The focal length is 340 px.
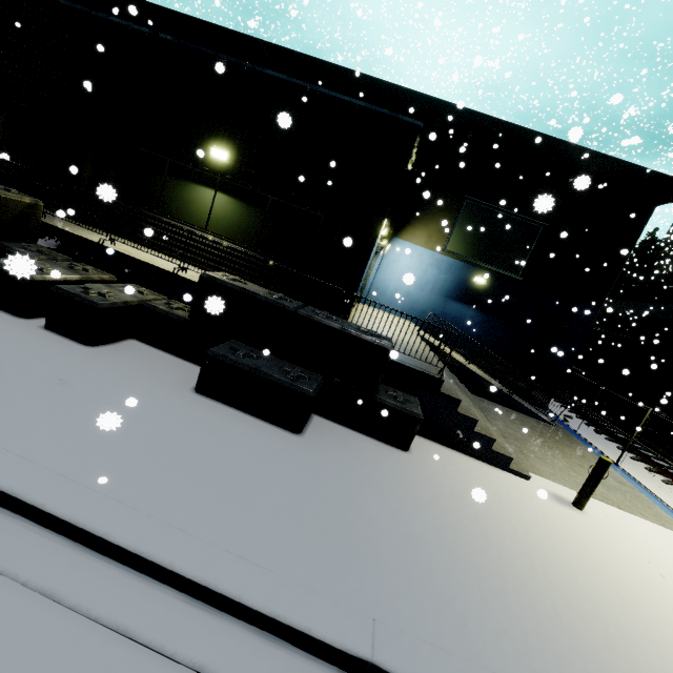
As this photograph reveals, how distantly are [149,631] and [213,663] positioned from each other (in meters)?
0.55

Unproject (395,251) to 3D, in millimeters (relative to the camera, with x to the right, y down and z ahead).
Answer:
(2897, -4127, 16406)

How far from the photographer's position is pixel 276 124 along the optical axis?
8.36 m

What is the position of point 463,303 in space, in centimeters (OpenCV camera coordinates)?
(616, -161, 1636)

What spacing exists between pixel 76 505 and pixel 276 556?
6.25 feet

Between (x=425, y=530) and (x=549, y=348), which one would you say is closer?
(x=425, y=530)

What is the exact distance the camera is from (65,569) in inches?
109

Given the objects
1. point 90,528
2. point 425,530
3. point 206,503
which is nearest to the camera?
point 90,528

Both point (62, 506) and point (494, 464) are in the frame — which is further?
point (494, 464)

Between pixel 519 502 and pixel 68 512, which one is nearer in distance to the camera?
pixel 68 512

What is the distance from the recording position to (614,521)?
6.89 m

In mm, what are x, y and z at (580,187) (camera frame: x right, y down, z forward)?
(2787, -1696, 3836)

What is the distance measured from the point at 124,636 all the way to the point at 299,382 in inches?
141

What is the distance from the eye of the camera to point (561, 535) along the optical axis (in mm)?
5609

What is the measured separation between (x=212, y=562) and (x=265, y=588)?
52 cm

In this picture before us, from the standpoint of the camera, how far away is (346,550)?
146 inches

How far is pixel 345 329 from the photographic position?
20.5 feet

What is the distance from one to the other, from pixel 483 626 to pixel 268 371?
4.16m

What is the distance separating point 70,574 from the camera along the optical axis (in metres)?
2.74

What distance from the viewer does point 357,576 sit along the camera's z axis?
3.44 meters

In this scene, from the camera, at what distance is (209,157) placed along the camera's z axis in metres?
8.73

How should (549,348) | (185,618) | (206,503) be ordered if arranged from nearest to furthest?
(185,618) < (206,503) < (549,348)

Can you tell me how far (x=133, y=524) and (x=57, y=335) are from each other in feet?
14.7
